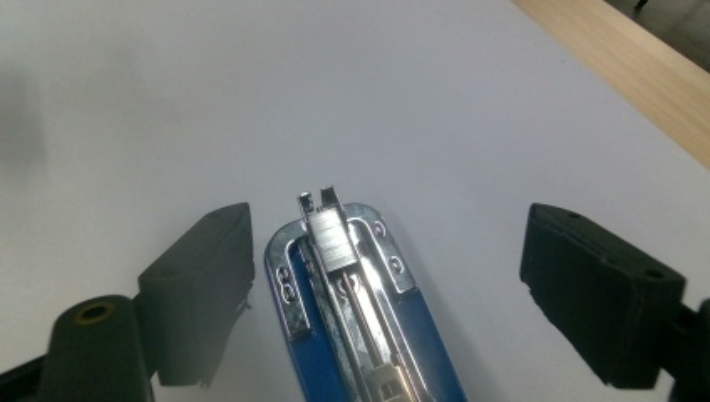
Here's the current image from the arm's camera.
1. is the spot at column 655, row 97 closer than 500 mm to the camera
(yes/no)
yes
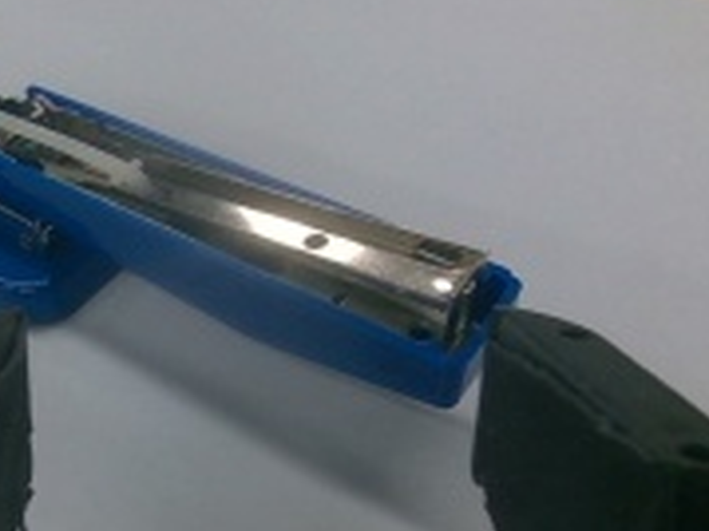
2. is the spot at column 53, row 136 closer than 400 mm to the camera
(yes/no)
yes
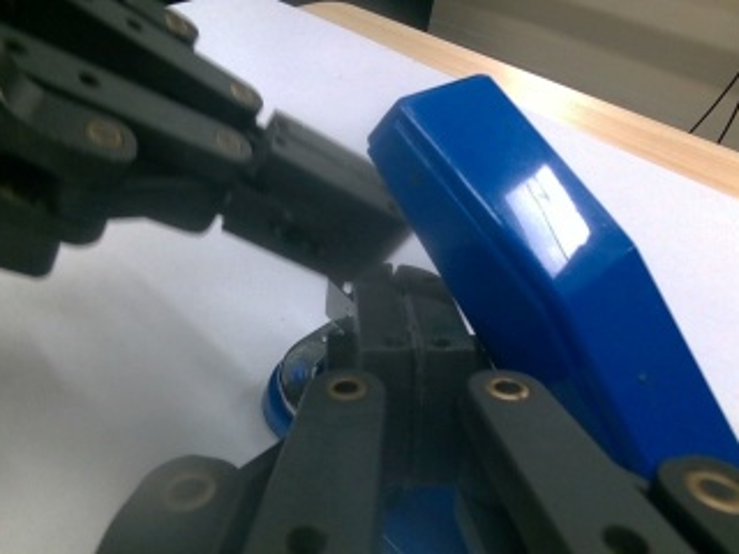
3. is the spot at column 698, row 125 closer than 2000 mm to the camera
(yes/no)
yes
